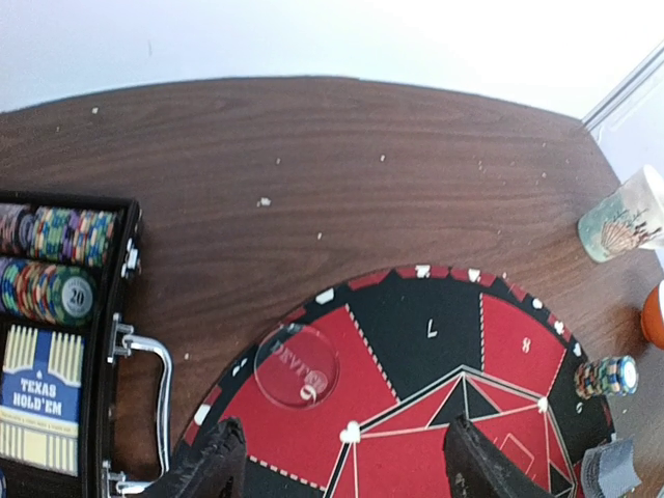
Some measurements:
farther object (pixel (44, 165) | pixel (597, 79)):
pixel (597, 79)
farther object (pixel (346, 51) | pixel (183, 276)):
pixel (346, 51)
pixel (185, 376) depth (from camera):
21.5 cm
